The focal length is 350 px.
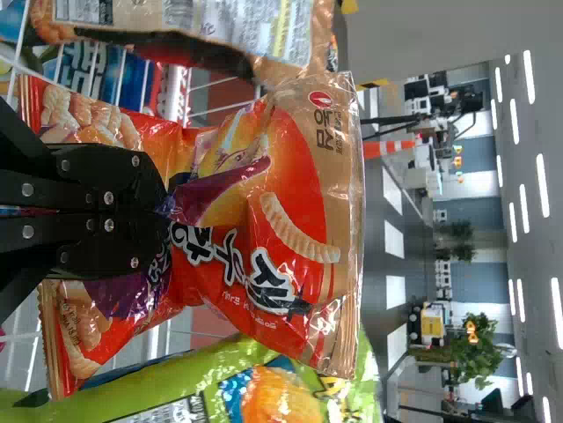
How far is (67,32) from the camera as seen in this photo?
0.219 m

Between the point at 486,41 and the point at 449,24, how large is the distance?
7.96 inches

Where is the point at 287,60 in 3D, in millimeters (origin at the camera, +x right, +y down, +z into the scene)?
(1, -109, 251)

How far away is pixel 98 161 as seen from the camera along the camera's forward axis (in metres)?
0.129

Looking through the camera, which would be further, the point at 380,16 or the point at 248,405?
the point at 380,16

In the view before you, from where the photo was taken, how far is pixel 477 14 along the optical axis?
154.5cm

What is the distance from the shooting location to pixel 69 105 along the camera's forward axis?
0.205 metres

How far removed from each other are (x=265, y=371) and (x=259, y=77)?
0.199 meters

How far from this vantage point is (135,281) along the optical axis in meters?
0.160

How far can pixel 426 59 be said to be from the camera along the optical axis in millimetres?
1819

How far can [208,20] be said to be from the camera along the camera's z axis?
0.230 m

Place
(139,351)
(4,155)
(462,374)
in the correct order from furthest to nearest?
(462,374) > (139,351) > (4,155)

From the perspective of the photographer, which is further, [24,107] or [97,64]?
[97,64]

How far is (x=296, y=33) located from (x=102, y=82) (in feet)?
0.573

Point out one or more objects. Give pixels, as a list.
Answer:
- Saewookkang (294, 203)

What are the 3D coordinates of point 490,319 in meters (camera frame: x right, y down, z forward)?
(3.427, 1.842, 5.745)

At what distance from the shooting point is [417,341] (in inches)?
220.86
